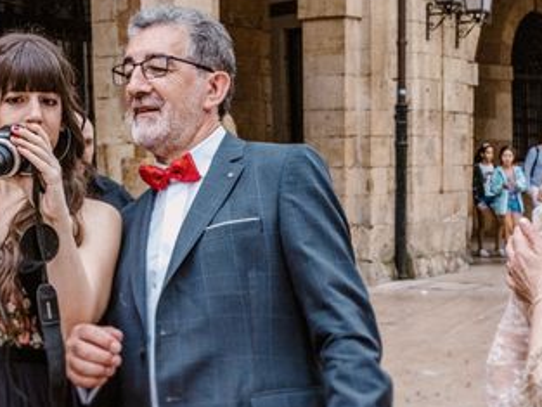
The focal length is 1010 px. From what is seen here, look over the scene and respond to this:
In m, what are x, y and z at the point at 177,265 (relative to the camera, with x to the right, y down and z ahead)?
(-0.21, 0.14, 2.21)

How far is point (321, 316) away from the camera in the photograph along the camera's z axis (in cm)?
214

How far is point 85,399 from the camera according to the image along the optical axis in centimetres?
227

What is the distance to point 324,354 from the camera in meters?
2.11

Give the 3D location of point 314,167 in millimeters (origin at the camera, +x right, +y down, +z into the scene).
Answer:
(96, -82, 2297)

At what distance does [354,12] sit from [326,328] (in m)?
10.0

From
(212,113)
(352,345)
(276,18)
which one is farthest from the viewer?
(276,18)

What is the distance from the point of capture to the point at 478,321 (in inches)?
382

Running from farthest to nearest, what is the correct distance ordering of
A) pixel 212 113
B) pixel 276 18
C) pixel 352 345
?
pixel 276 18 > pixel 212 113 > pixel 352 345

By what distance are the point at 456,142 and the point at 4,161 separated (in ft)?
38.4

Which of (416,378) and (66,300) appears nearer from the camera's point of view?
(66,300)

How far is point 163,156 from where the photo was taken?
96.1 inches

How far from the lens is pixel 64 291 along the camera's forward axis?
2.23 metres

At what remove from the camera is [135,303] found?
2.26 metres

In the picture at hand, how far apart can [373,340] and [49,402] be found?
30.8 inches

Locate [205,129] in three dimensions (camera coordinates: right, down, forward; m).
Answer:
(-0.16, -0.18, 2.44)

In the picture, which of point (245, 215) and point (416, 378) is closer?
point (245, 215)

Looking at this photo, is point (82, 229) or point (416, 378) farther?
point (416, 378)

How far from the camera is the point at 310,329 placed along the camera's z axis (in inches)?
86.0

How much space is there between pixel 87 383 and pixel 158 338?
0.19m

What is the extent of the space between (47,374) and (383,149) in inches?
394

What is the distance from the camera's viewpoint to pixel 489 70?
1823 centimetres

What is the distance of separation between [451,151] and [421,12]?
187 centimetres
